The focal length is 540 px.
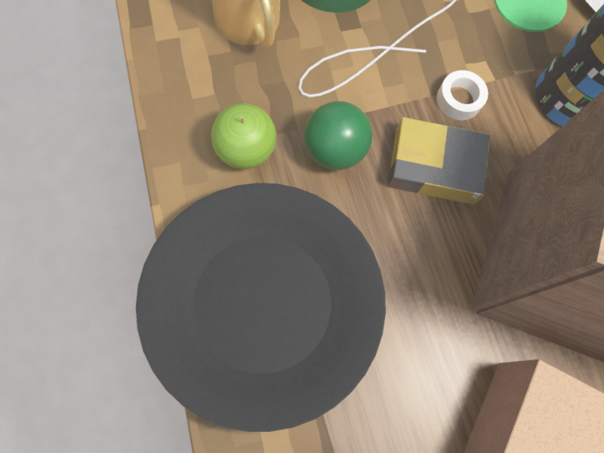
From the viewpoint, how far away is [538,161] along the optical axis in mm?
487

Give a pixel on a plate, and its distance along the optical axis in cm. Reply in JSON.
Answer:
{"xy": [260, 307], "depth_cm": 50.2}

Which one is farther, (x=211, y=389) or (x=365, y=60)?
(x=365, y=60)

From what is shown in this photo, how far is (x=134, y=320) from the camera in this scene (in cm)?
132.8

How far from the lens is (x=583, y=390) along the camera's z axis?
0.426 meters

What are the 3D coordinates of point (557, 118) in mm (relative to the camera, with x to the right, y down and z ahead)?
(272, -115, 571)

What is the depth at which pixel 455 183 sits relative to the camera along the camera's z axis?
1.721 feet

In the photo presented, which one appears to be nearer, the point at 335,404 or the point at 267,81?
the point at 335,404

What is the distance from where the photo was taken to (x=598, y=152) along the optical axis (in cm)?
37.5

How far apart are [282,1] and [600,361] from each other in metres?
0.500

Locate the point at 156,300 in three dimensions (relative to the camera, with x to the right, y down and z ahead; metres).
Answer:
(-0.131, 0.067, 0.485)

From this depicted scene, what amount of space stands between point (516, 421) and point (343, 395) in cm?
13.9

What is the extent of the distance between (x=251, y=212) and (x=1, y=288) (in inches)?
42.56

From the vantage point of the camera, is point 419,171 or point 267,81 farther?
point 267,81

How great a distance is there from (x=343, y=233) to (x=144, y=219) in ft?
3.276

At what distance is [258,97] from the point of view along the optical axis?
22.44 inches

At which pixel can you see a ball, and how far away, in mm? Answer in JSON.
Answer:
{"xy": [338, 135], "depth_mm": 493}

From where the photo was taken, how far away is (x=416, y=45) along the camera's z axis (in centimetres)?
60.2

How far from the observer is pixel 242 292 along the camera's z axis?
19.89 inches

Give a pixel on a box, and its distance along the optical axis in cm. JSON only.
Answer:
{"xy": [439, 161], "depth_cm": 53.0}
